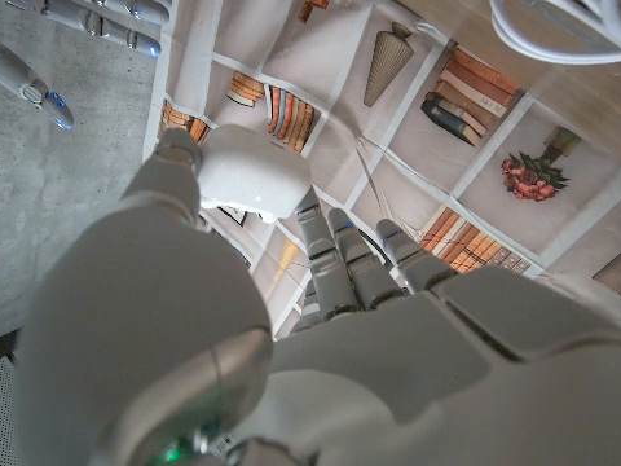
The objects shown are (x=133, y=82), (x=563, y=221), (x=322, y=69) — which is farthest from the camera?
(x=133, y=82)

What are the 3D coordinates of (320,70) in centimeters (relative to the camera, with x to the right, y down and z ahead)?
(2.0, -32.1, 63.1)

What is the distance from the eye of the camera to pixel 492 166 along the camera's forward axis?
53.4 cm

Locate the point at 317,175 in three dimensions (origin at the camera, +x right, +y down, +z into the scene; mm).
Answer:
(15, -124, 682)

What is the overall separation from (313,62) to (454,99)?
294 mm

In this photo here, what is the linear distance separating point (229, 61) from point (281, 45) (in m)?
0.163

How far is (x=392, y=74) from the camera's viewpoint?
0.565 metres

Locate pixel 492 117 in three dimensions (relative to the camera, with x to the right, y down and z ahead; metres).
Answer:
(0.313, -0.183, 0.518)

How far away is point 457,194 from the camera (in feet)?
1.856

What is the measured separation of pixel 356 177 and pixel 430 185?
0.503ft

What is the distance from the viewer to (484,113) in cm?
52.0

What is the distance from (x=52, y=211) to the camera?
36.93 inches

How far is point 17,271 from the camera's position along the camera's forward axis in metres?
0.968

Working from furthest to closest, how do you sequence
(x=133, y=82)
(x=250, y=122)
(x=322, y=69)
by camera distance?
(x=133, y=82) → (x=250, y=122) → (x=322, y=69)

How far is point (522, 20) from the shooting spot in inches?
11.94

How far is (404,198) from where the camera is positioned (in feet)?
2.007

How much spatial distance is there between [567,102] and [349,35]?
0.373 meters

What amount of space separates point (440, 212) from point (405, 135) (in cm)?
15.7

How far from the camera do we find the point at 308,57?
63.0cm

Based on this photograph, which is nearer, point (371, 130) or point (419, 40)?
point (419, 40)

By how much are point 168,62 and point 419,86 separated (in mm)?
702

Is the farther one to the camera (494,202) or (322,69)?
(322,69)

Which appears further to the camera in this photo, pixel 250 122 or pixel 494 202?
pixel 250 122
